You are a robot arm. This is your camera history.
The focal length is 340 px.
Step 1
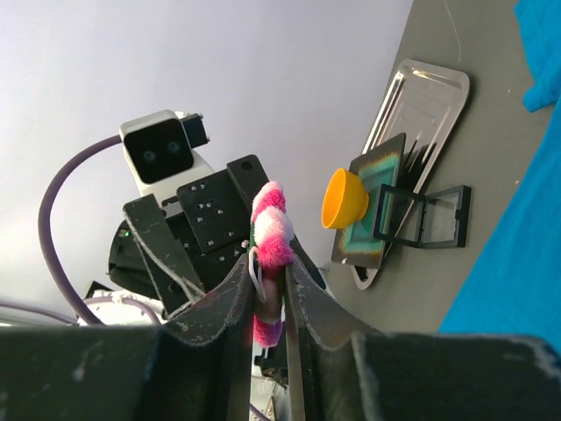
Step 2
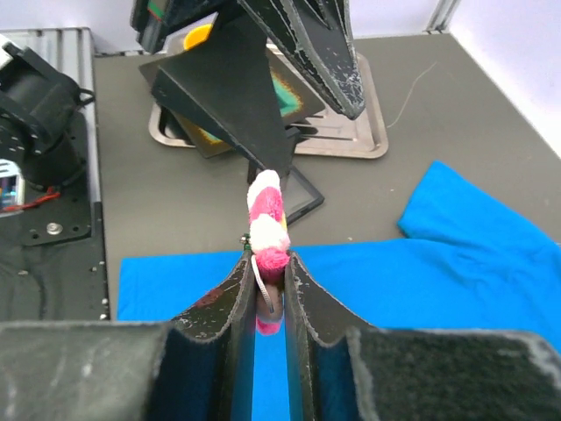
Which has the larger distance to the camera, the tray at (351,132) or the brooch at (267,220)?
The tray
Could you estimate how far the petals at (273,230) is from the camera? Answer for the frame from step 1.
About 12.7 cm
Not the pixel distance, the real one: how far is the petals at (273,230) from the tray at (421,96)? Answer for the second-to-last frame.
About 50.1 cm
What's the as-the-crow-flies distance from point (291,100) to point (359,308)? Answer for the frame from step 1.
About 44.7 cm
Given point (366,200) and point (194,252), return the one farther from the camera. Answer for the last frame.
Point (366,200)
